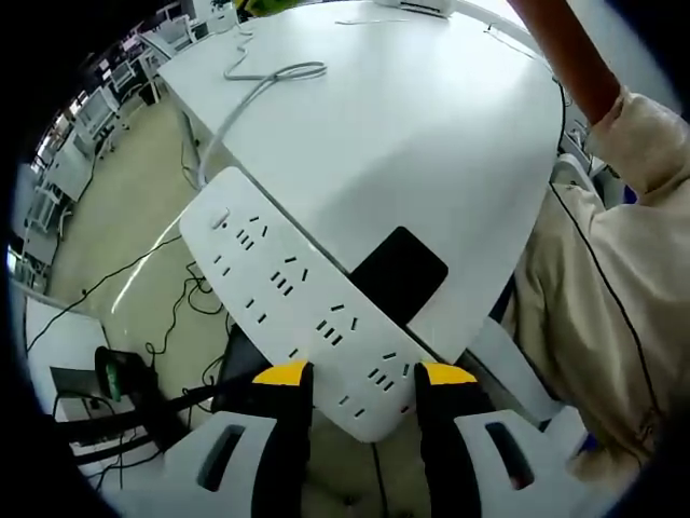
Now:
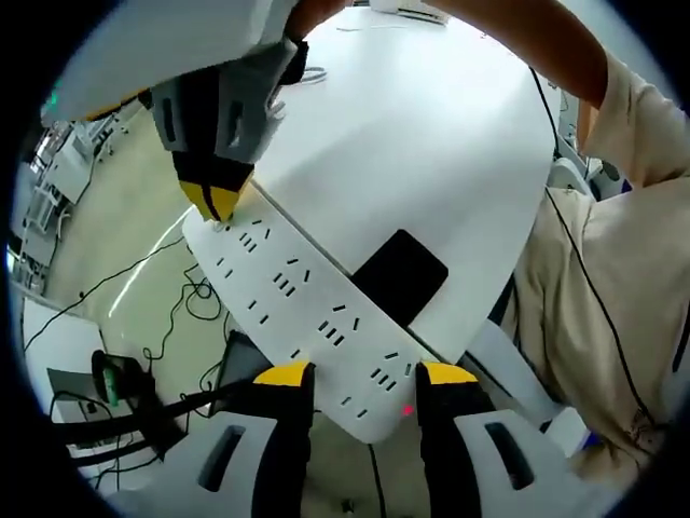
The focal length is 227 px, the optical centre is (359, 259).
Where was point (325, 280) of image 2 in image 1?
[323, 278]
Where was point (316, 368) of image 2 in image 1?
[314, 368]
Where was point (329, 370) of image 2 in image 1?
[327, 370]
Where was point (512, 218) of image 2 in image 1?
[515, 215]
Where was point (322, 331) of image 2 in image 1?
[321, 331]
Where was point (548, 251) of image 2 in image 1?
[548, 249]
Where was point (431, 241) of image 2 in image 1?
[432, 238]
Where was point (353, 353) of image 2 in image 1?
[351, 353]
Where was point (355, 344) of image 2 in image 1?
[353, 344]
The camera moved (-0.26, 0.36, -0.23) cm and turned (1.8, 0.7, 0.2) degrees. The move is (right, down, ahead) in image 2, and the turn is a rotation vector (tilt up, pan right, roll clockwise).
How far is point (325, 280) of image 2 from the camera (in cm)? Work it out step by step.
Same point in image 1: (323, 278)
Lens distortion: small
With the camera's turn undone = (323, 278) rotated by (-1.8, -0.7, -0.2) degrees = (320, 285)
Disparity in x = 320 - 325 = -5 px, too small to triangulate
Depth by eye ≈ 13.9 cm
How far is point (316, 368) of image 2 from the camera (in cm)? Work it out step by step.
Same point in image 1: (314, 368)
Lens distortion: too large to triangulate
Depth by eye ≈ 12.4 cm
